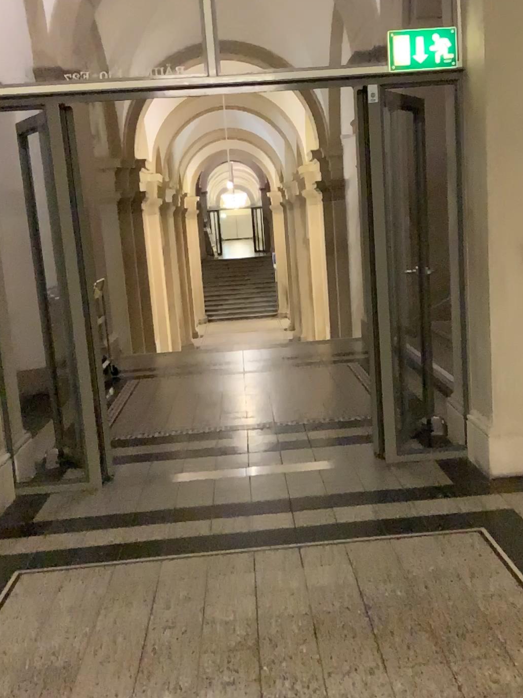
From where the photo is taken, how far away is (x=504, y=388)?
4.30 m

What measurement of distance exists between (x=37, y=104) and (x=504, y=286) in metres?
2.65

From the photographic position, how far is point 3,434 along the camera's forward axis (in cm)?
479

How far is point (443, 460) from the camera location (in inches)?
181

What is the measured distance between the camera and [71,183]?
4.47 metres

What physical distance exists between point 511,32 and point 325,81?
1.00m

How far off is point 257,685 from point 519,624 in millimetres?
937

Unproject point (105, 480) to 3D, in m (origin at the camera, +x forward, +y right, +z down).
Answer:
(4.70, -0.90, 0.76)

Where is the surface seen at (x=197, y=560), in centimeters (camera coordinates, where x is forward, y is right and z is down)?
(353, -28, 92)

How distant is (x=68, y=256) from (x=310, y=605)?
2407 mm

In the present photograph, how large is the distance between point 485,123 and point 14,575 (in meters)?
3.10

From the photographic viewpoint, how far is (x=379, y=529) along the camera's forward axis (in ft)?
12.2

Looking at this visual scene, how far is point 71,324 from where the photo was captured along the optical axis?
4.51 meters

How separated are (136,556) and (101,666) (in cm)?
92

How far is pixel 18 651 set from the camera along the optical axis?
113 inches

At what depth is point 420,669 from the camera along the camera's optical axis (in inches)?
99.7

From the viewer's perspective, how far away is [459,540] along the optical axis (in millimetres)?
3508

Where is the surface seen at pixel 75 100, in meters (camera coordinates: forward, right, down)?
(4.35, -0.99, -1.32)
